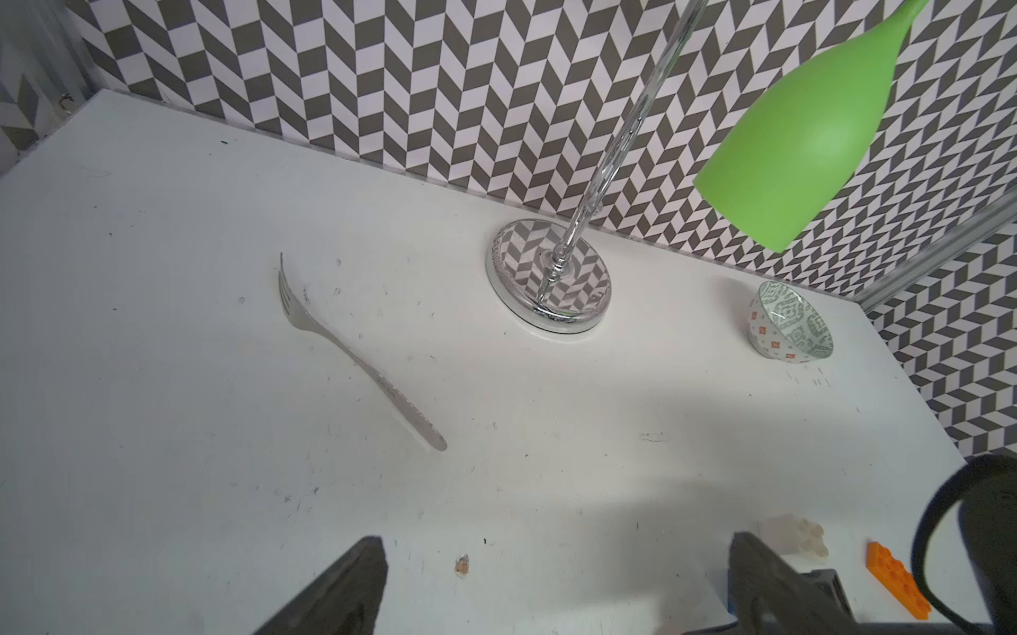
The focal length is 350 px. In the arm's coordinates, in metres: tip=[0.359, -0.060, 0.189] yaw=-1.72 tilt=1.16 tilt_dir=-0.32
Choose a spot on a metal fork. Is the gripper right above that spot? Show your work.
Metal fork: pixel (302, 320)
Spot straight below the gripper: (438, 592)
Error right in the image ≈ -0.129 m
Error up in the image ≈ 0.159 m
Image right, in the arm's axes = (cos(yaw), sin(yaw)) = (cos(-1.72), sin(-1.72)) = (-0.149, -0.989)
Image up, in the arm's axes = (-sin(yaw), cos(yaw)) = (0.989, -0.149)
Move = error right · image right + error up · image up = -0.129 · (-0.149, -0.989) + 0.159 · (0.989, -0.149) = (0.176, 0.104) m
Goal = tip + move = (0.359, -0.060) + (0.176, 0.104) = (0.535, 0.044) m
Length of the move = √(0.176² + 0.104²) = 0.204 m
Lined up (within 0.02 m)? 0.204 ≥ 0.02, so no
